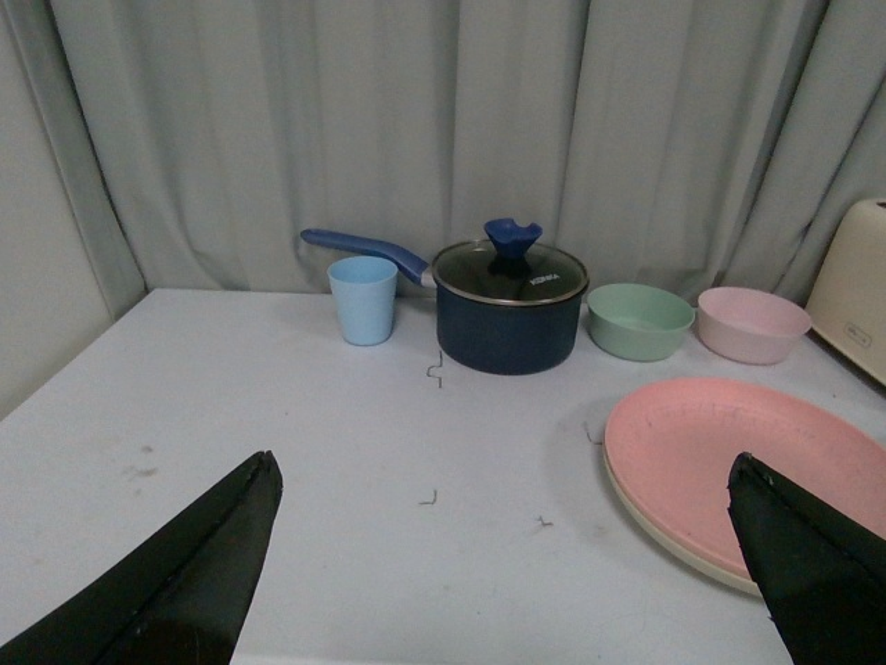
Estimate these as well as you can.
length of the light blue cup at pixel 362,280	4.1 in
